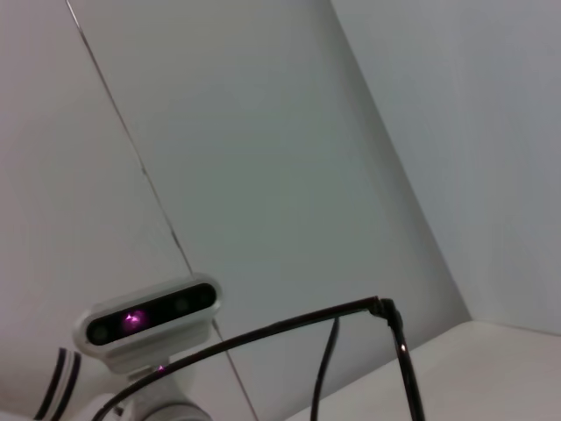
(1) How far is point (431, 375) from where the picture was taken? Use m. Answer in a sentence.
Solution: The estimated depth of point (431, 375) from the camera is 0.753 m.
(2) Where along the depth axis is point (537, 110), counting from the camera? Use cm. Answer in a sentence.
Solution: Point (537, 110) is at a depth of 58.7 cm.
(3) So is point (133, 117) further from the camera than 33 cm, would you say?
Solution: yes
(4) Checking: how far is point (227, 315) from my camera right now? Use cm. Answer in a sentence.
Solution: In this image, the depth of point (227, 315) is roughly 79.3 cm.
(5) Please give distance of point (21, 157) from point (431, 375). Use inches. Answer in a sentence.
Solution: Measured in 3D, the distance from point (21, 157) to point (431, 375) is 25.1 in.
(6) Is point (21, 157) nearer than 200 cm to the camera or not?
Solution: yes
